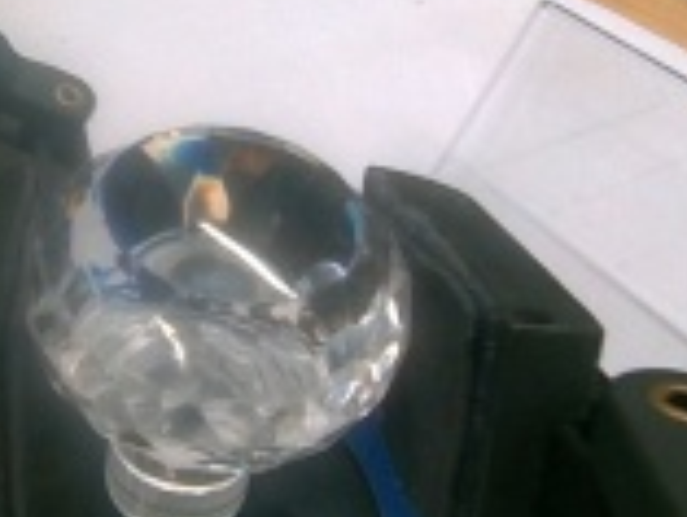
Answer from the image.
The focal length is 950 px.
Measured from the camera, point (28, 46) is 15 in away.
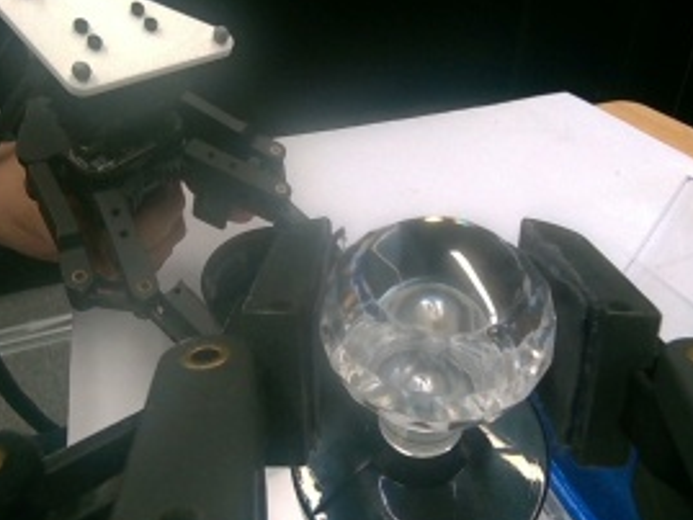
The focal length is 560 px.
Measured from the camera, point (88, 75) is 7 in away.
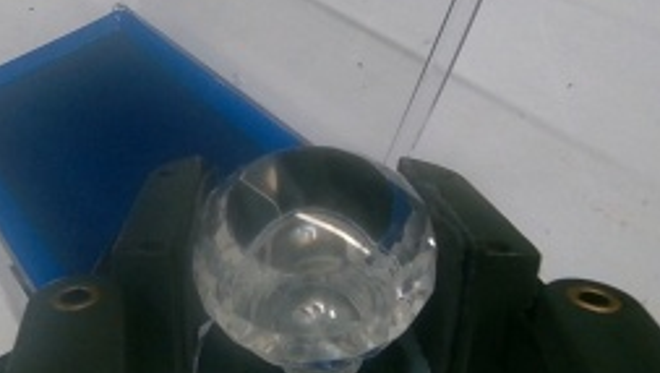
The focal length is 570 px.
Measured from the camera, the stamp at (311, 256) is 3 in away.
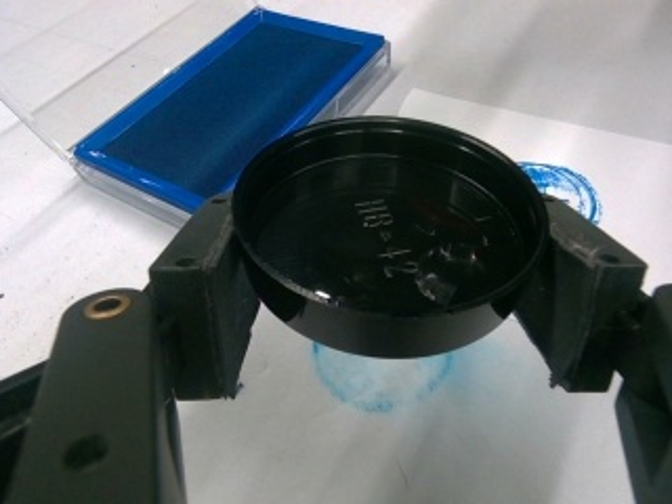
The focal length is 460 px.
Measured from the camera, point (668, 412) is 2 in away.
